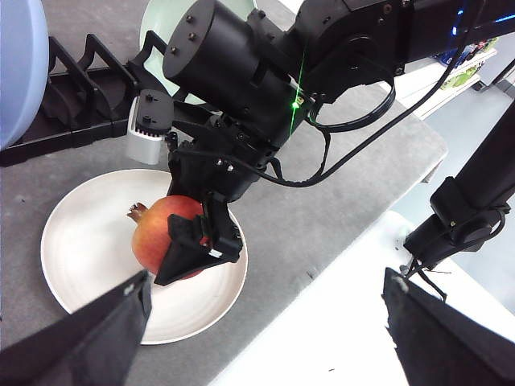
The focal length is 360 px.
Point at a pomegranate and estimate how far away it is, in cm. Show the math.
Location: (157, 233)
Edges: (134, 253), (178, 195)
Span in pixels = √((178 − 134)² + (253 − 195)²) = 73 px
Physical span ≈ 6.0 cm
Distance = focal length × physical span / span in pixels = 360 × 6.0 / 73 = 29.6 cm
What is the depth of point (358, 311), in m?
0.459
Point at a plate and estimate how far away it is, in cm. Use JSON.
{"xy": [81, 242], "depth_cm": 36.6}
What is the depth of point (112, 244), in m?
0.380
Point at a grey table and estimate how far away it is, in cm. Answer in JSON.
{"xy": [322, 218], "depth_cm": 54.4}
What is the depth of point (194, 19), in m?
0.240
